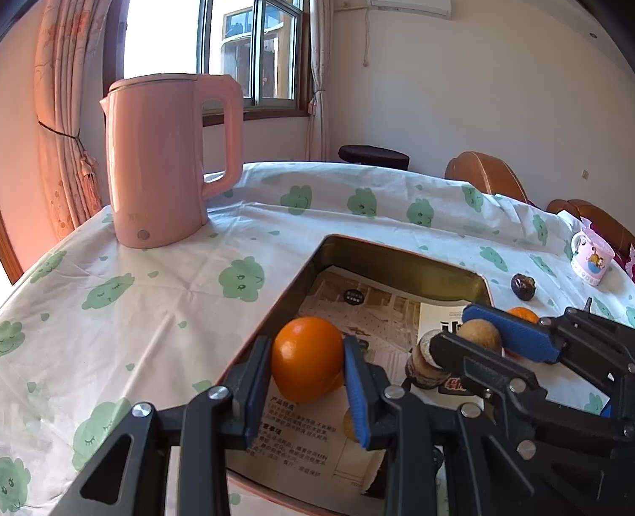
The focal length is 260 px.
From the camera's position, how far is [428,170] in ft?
7.332

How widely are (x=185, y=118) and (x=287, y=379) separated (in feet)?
0.962

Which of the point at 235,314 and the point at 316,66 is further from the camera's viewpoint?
the point at 316,66

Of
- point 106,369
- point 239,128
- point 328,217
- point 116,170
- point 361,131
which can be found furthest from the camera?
point 361,131

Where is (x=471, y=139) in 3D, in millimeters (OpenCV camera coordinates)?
(1436, -1135, 1921)

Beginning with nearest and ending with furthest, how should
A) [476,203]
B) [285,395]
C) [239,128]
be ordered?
[285,395] → [239,128] → [476,203]

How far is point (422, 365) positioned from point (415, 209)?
280 mm

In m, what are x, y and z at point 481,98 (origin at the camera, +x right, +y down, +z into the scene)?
(1.505, -1.496, 1.674)

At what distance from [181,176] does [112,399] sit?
252mm

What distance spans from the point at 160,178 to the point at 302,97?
2.176 metres

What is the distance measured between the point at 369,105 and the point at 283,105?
84.0 centimetres

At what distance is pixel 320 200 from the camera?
1.223 feet

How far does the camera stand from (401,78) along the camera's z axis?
6.169 ft

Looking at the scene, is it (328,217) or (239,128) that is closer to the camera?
(239,128)

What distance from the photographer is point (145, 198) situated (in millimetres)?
251

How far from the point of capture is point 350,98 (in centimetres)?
213.7

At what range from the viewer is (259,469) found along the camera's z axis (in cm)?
9.9

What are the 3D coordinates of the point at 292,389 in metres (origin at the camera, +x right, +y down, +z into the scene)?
(-0.010, 0.056, 0.100)

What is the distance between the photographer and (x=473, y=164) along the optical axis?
1.303 metres

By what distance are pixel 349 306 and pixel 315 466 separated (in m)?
0.133

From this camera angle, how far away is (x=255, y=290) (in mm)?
226

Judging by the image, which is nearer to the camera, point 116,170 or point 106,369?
point 106,369

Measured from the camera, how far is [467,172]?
1.418 meters
